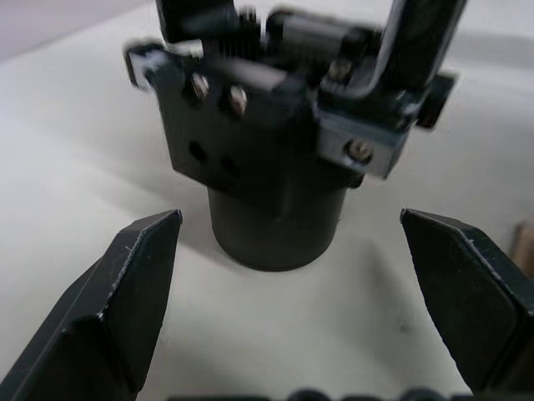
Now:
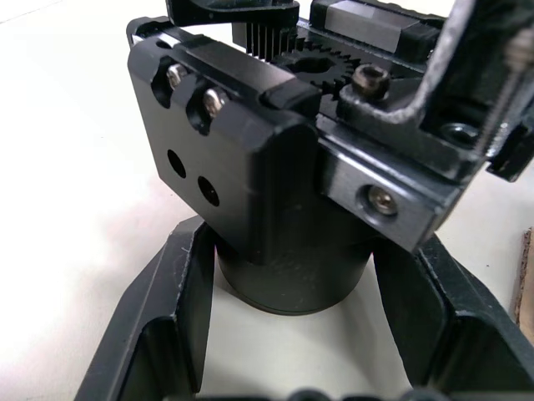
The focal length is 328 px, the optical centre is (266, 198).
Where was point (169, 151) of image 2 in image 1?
on the gripper
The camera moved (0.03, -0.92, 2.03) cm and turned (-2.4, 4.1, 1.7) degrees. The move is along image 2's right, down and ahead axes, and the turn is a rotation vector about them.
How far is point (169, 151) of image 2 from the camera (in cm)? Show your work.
Match in image 1: it moves with the camera, so can't triangulate
Depth by eye ~ 6.7 cm
